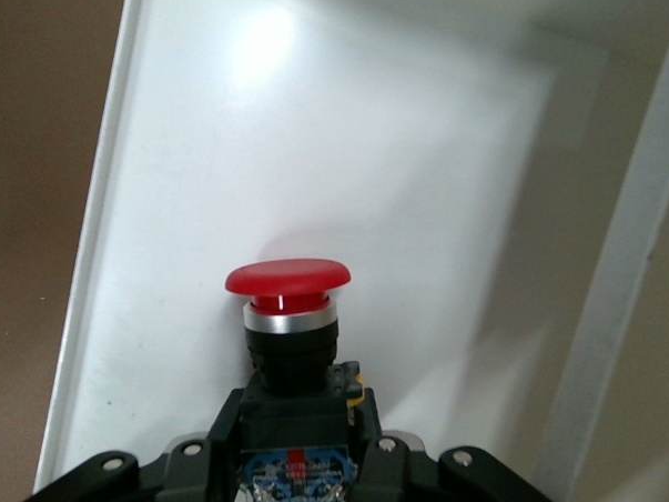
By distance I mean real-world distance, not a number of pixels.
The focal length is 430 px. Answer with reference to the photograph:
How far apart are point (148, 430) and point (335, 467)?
0.077m

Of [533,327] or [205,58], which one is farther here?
[533,327]

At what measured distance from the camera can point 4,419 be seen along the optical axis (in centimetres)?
29.9

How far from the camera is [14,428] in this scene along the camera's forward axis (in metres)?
0.301

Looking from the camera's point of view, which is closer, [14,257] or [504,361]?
[504,361]

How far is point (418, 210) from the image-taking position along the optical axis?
16.0 cm

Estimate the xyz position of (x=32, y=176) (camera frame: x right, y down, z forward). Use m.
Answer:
(-0.199, -0.049, 0.279)

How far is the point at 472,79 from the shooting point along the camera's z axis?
6.11 inches

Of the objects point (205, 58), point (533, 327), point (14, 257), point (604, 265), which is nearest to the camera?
point (604, 265)

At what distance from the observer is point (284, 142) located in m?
0.151

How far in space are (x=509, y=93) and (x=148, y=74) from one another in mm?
127

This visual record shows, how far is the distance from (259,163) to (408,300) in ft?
0.247

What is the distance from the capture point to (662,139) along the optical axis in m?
0.105

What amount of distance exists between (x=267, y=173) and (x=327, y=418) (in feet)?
0.275

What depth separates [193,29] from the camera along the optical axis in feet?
0.467

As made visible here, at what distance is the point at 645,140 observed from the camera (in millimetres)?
111

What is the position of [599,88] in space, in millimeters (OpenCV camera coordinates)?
(99, -61, 161)

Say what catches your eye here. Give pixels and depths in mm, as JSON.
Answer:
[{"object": "round red cap", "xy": [287, 279], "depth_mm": 131}]
